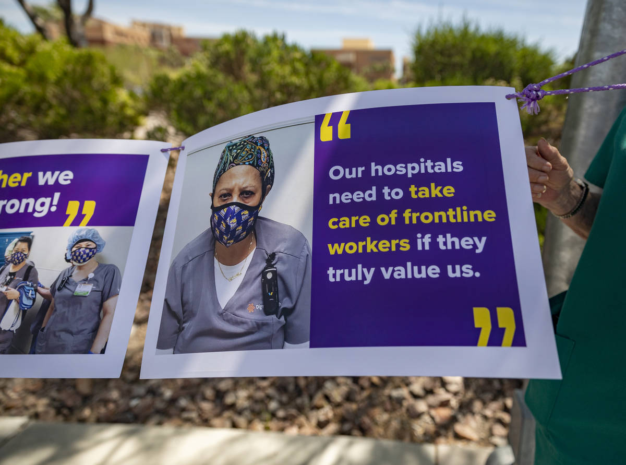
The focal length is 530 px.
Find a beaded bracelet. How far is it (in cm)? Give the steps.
Pixel: (580, 200)
Opposite edges: (564, 218), (586, 183)
Span in pixels = sqrt((586 - 564)^2 + (218 - 183)^2) = 41 px
Physical span: about 6.3 cm
Depth = focal length * physical span / span in pixels = 530 * 6.3 / 41 = 81.4 cm
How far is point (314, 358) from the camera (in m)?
0.61
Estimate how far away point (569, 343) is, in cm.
69.8
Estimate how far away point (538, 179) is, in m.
0.73
